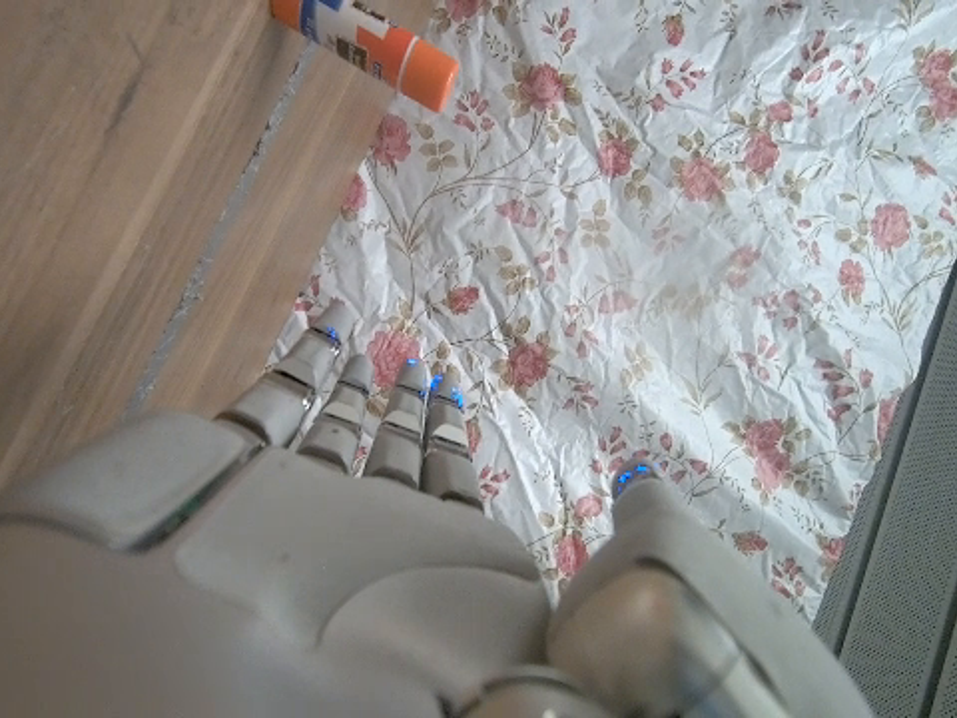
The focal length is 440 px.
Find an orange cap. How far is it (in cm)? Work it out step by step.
Position in the image: (429, 76)
Endpoints: (406, 64), (451, 87)
Span in pixels = √((451 − 406)² + (87 − 64)²) = 51 px
True span ≈ 2.6 cm
Depth = focal length × true span / span in pixels = 440 × 2.6 / 51 = 22.4 cm
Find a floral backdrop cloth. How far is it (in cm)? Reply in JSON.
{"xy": [654, 238], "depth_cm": 59.6}
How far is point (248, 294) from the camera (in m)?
0.386
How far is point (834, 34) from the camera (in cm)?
61.7
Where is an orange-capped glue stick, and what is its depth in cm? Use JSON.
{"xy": [353, 26], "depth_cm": 23.6}
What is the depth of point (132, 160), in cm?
19.3
